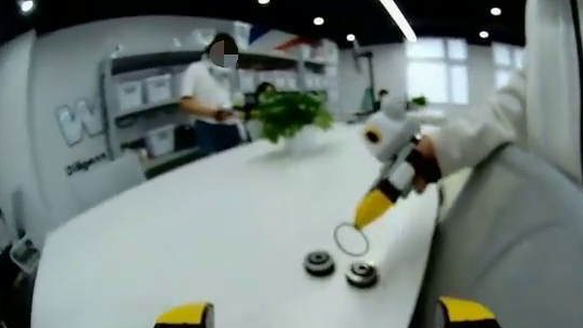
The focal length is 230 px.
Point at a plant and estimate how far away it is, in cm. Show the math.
Position in the image: (290, 114)
Edge pixels: (260, 121), (325, 105)
Span in pixels = √((325 − 260)² + (121 − 105)²) = 67 px
Actual span ≈ 27.7 cm
Depth = focal length × actual span / span in pixels = 230 × 27.7 / 67 = 95.1 cm
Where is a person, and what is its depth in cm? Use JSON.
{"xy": [208, 93], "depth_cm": 137.5}
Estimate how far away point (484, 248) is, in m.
0.205
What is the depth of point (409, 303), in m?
0.246
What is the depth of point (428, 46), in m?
3.922
